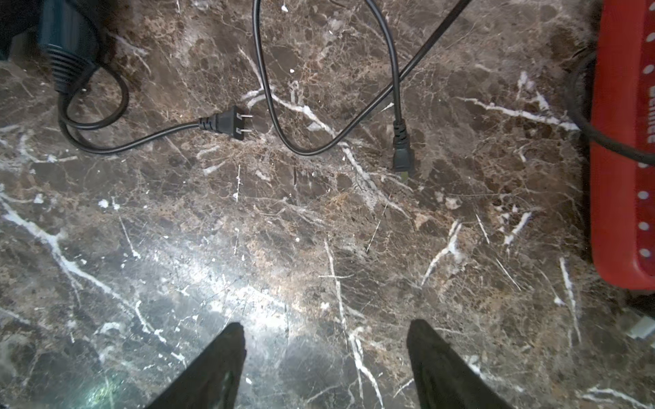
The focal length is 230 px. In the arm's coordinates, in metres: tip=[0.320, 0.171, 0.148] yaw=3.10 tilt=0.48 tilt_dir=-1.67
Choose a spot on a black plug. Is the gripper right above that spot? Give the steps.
Black plug: at (403, 154)
Going straight down, the gripper lands at: (323, 260)
Offset right in the picture ~ 0.077 m
Offset up in the picture ~ 0.097 m
Picture right, in the arm's axes = (cos(yaw), sin(yaw)) = (cos(3.10), sin(3.10)) = (-0.999, 0.042)
Picture up, in the arm's axes = (-sin(yaw), cos(yaw)) = (-0.042, -0.999)
Move = offset right * picture right + offset up * picture up = 0.077 * (-0.999, 0.042) + 0.097 * (-0.042, -0.999) = (-0.081, -0.094) m
Goal = tip + move = (0.320, 0.171) + (-0.081, -0.094) = (0.239, 0.077) m
Distance to move = sqrt((-0.081)**2 + (-0.094)**2) = 0.124 m
Lined up (within 0.02 m)? 0.124 >= 0.02, so no
